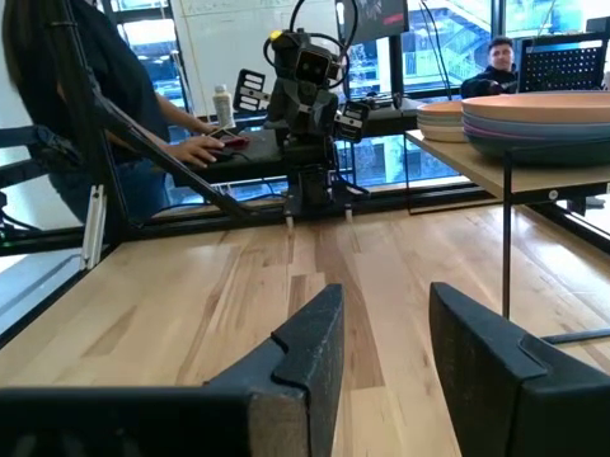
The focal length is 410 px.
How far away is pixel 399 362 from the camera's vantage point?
36.3 cm

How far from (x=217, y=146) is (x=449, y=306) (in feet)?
3.248

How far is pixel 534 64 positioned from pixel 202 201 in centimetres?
164.5

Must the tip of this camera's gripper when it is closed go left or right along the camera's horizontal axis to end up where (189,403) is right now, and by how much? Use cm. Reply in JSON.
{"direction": "left", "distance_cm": 3.2}

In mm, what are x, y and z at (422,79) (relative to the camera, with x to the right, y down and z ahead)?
(875, -1108, 2985)

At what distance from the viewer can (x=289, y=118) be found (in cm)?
52.1

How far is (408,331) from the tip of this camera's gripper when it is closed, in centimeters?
31.8

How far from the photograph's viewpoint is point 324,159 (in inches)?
28.37

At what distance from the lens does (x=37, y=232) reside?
77.1 centimetres

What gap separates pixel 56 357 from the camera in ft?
1.497

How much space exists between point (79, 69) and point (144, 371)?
1.577 ft

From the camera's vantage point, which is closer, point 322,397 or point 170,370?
point 322,397

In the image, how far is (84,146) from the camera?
68.3 centimetres

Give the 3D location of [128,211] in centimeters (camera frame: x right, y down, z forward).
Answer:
(-30.5, -3.0, 75.8)

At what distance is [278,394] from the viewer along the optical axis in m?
0.042

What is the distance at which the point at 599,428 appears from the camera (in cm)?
4.1

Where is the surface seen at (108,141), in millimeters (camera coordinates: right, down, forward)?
(-314, -140, 700)

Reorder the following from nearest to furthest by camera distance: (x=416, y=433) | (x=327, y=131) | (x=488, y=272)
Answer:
(x=416, y=433) → (x=488, y=272) → (x=327, y=131)

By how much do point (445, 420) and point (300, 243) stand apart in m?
0.407

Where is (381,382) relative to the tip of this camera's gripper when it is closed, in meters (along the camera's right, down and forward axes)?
(0.043, 0.112, 0.235)

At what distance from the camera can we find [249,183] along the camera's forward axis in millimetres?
1034

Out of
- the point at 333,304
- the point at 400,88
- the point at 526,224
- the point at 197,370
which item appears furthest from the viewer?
the point at 400,88

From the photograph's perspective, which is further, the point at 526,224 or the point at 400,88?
the point at 400,88

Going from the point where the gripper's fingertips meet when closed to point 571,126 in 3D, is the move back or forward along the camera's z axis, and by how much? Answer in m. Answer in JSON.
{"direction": "forward", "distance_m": 0.198}

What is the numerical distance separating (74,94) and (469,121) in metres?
0.582

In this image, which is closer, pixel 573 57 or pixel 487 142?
pixel 487 142

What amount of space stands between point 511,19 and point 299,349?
341.1cm
